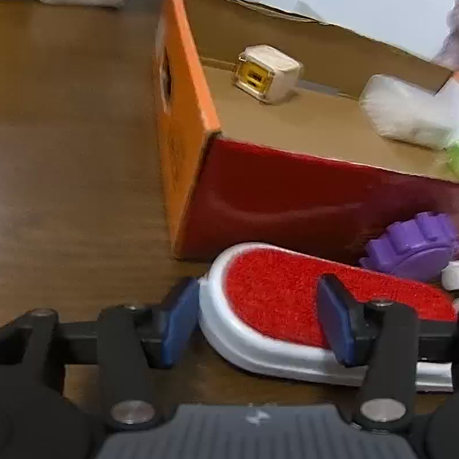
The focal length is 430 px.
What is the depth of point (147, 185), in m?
0.229
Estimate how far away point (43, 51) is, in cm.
30.1
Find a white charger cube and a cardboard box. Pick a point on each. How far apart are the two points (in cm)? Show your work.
White charger cube: at (266, 74), depth ~ 33.5 cm
Cardboard box: at (301, 175), depth ~ 17.3 cm
Gap across the image ~ 8.3 cm
Depth gap = 33.5 - 17.3 = 16.2 cm
Distance = sqrt(gap across the image**2 + depth gap**2) = sqrt(8.3**2 + 16.2**2) = 18.2 cm
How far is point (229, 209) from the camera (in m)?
0.179
